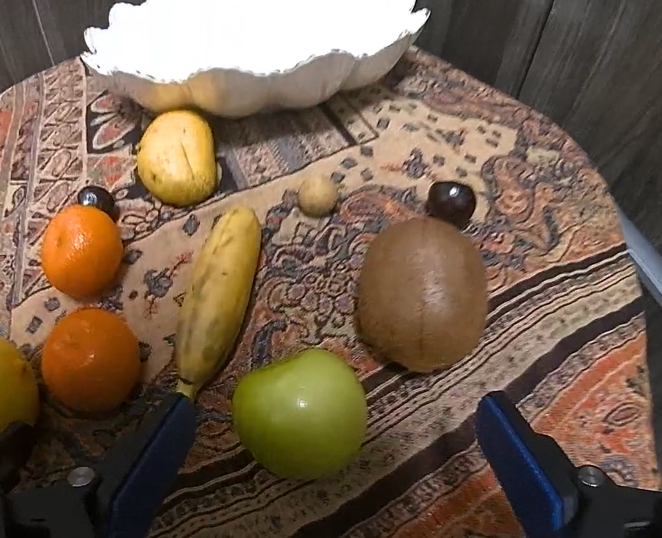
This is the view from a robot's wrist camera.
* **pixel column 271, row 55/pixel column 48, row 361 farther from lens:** Pixel column 271, row 55
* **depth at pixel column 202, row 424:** 148mm
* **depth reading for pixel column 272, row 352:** 171mm
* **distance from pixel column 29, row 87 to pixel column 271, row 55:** 294mm
